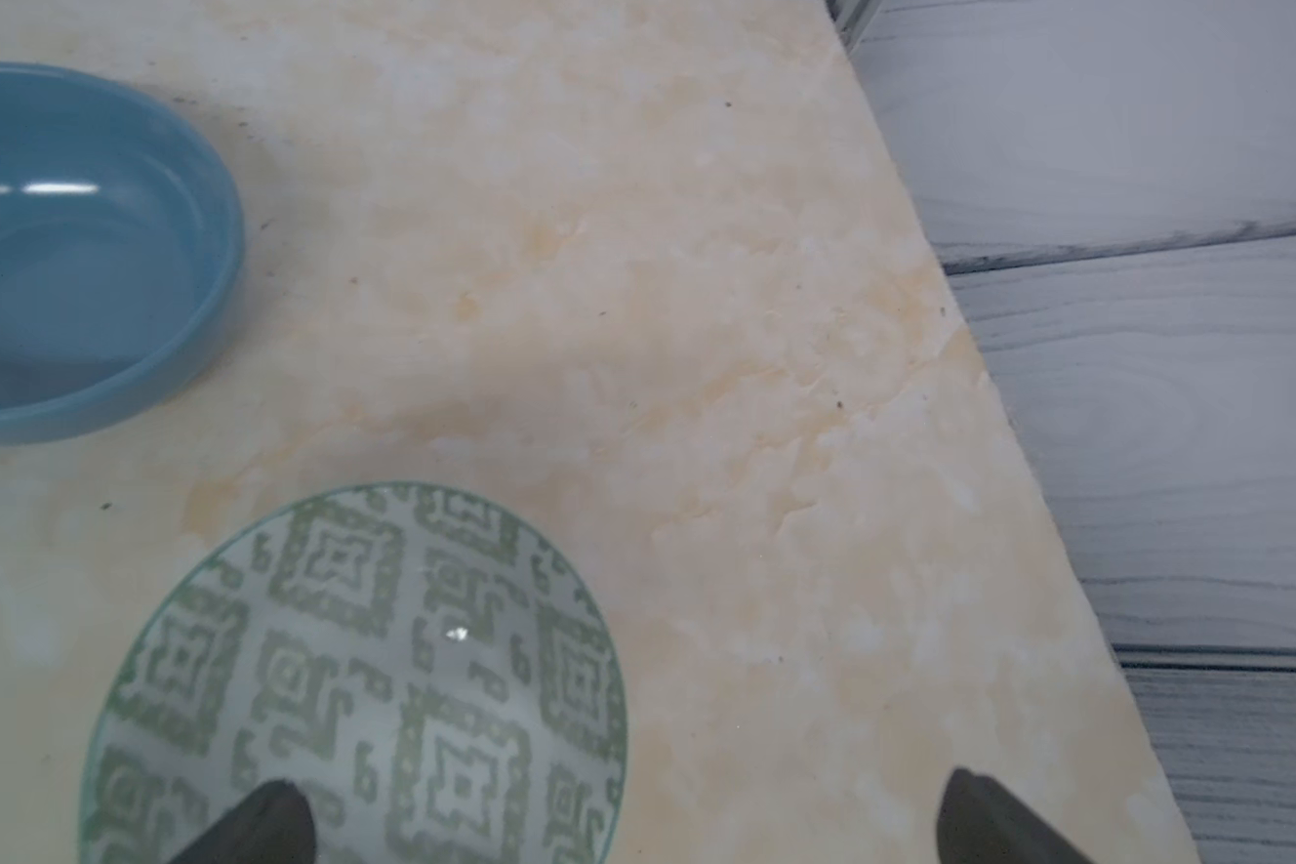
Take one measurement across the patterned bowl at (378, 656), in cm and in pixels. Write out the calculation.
Actual size ≈ 11.5 cm
Edges: (97, 722), (626, 722)
Size in pixels = 626 - 97 = 529 px
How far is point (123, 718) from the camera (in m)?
0.140
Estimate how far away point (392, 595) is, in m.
0.195
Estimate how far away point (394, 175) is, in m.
0.277
